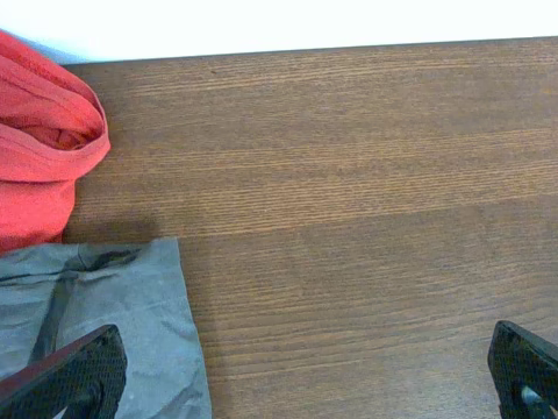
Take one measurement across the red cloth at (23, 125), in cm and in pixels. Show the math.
Actual size ≈ 14.0 cm
Edges: (23, 44), (23, 246)
Apparent size = 246 - 44 = 202 px
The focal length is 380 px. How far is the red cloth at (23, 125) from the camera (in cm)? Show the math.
Depth = focal length × actual size / apparent size = 380 × 14.0 / 202 = 26.3 cm
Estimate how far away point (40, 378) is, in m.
0.07
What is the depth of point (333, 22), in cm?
29.1
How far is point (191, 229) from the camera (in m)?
0.28
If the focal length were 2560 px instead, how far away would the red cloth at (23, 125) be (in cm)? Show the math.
Depth = focal length × actual size / apparent size = 2560 × 14.0 / 202 = 177.4 cm
